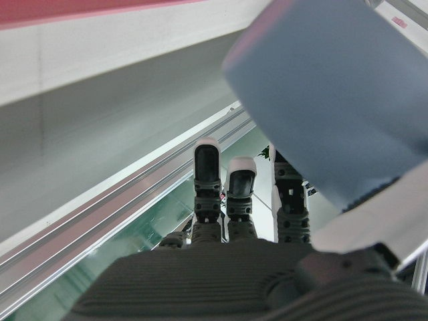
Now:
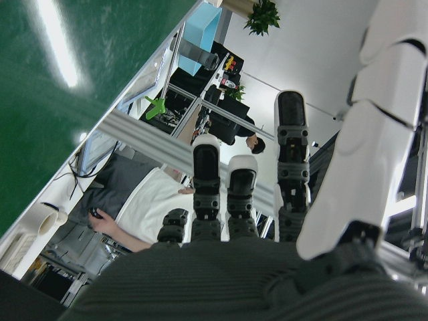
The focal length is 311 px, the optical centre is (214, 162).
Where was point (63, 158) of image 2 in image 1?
out of view
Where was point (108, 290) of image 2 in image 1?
on the gripper
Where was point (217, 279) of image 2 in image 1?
on the gripper
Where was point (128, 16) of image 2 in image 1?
hidden
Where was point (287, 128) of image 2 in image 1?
moved
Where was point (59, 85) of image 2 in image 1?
out of view
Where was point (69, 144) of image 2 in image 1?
out of view
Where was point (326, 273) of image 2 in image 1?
on the gripper
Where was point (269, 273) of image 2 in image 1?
on the gripper
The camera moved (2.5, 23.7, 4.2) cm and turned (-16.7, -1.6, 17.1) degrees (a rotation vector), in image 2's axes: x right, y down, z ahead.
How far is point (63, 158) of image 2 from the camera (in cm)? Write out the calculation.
Same point in image 1: out of view, so can't triangulate
Depth ~ 43.0 cm
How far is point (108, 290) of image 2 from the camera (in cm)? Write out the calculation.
Same point in image 1: it moves with the camera, so can't triangulate
Depth ~ 8.2 cm
